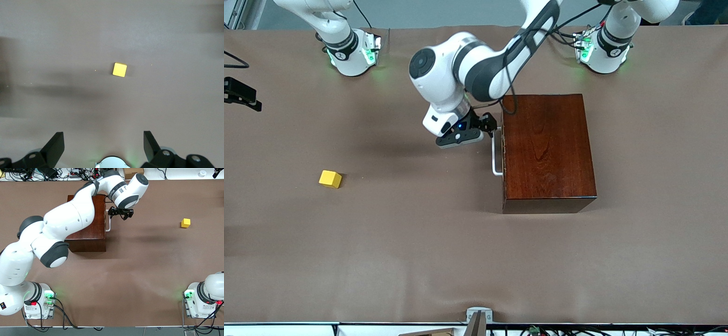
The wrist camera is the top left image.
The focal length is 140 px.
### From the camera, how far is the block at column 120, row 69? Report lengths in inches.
21.6 in.

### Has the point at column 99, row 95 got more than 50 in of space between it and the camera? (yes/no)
no

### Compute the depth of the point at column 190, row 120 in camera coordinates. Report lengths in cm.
The camera is 63.5 cm from the point at column 190, row 120.

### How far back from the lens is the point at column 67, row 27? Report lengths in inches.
22.2 in from the camera.

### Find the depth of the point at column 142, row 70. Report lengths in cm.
Close to 59.1 cm.

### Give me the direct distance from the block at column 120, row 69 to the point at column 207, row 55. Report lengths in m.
Somewhere around 0.368 m.

